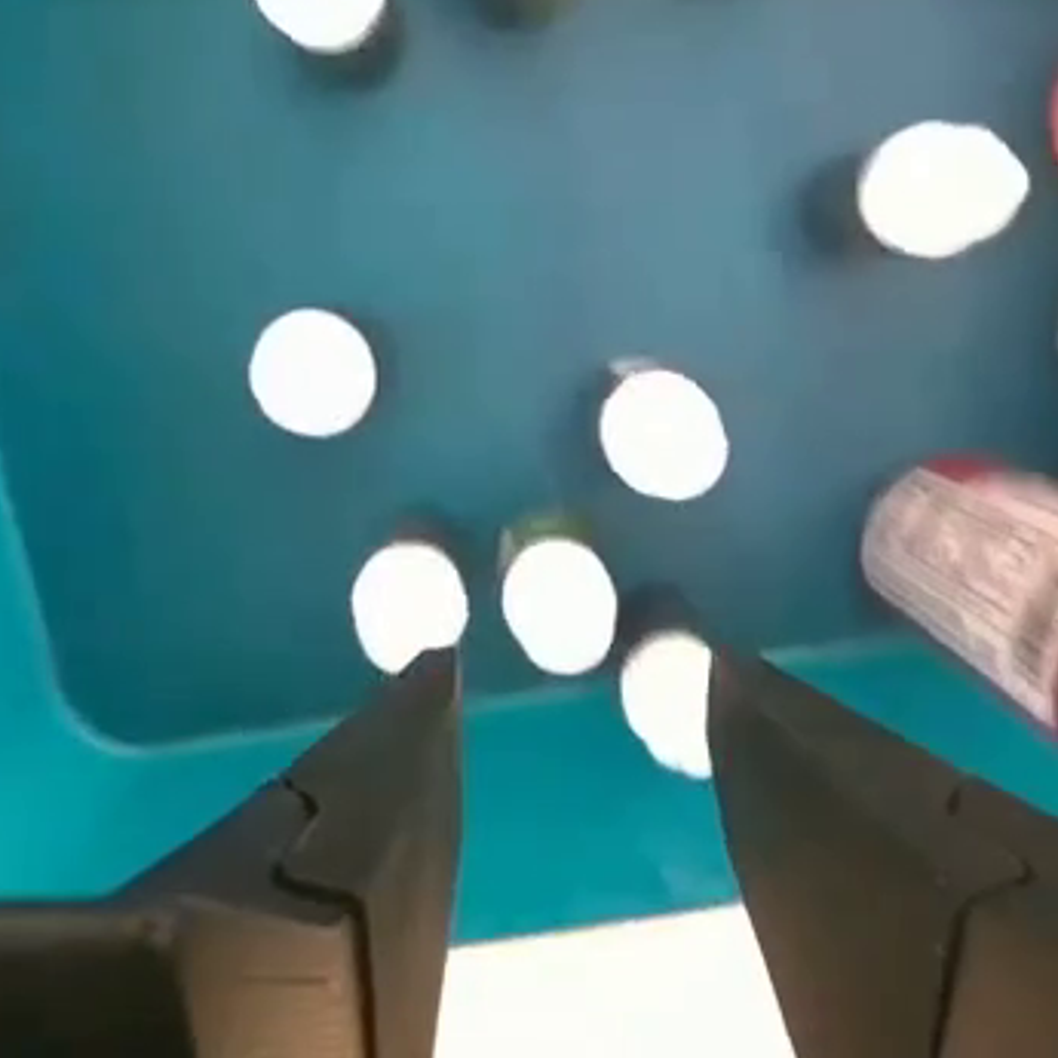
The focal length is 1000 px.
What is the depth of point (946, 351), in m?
0.19
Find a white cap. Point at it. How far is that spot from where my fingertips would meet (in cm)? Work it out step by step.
Where the fingertips would meet: pixel (587, 683), depth ≈ 10.9 cm
White cap: pixel (939, 188), depth ≈ 14.0 cm
Forward = object depth - fingertip depth = 14.0 - 10.9 = 3.1 cm
Right of the fingertips ≈ 5.3 cm
Down from the fingertips ≈ -6.4 cm
Straight-line distance = sqrt(forward^2 + right^2 + down^2) = sqrt(3.1^2 + 5.3^2 + (-6.4)^2) = 8.9 cm
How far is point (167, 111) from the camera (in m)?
0.18
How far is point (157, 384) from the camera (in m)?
0.19
